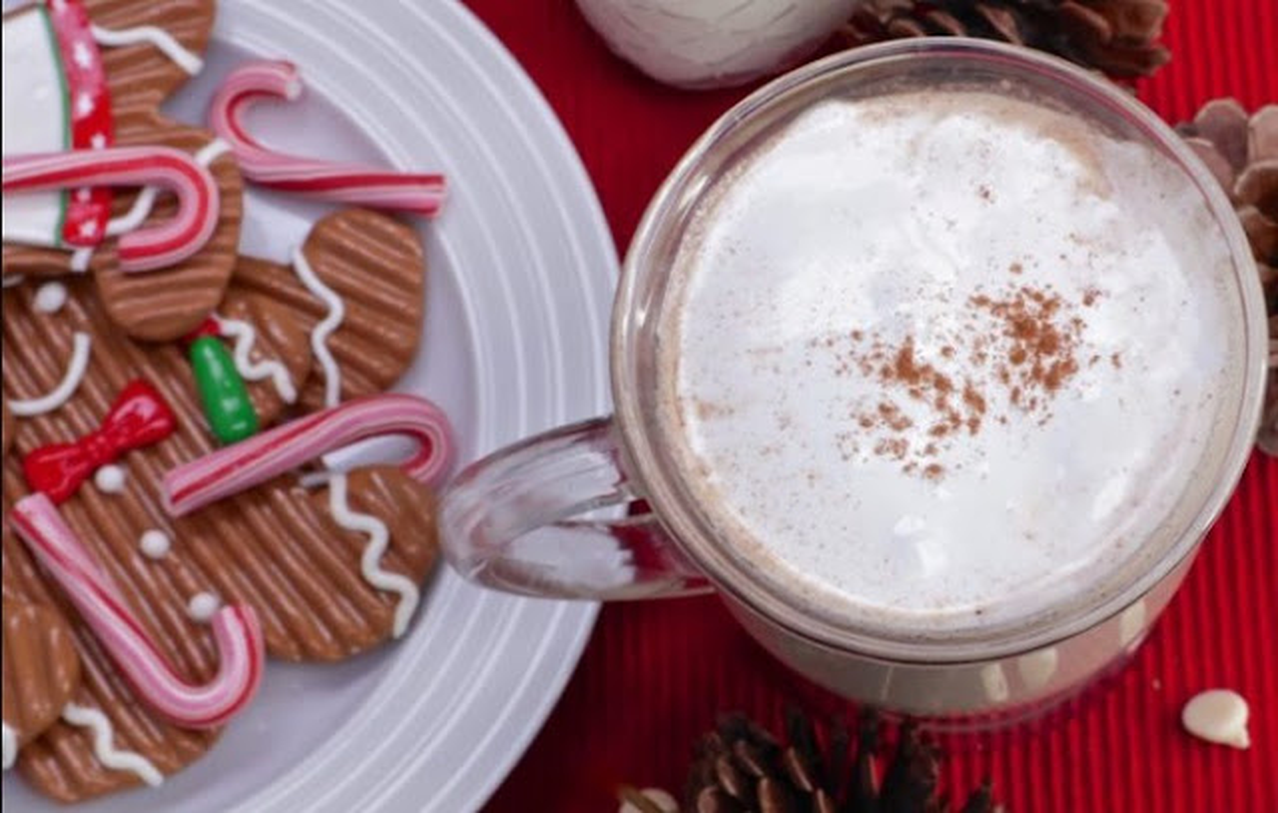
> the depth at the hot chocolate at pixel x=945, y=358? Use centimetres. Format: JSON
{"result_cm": 41.2}
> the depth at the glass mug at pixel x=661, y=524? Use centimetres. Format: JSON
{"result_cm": 42.1}
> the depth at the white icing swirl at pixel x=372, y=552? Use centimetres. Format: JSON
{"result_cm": 49.7}
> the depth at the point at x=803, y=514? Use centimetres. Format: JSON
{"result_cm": 41.3}
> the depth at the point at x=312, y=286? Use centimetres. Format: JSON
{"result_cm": 50.6}
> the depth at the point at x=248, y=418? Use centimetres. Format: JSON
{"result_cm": 50.1}
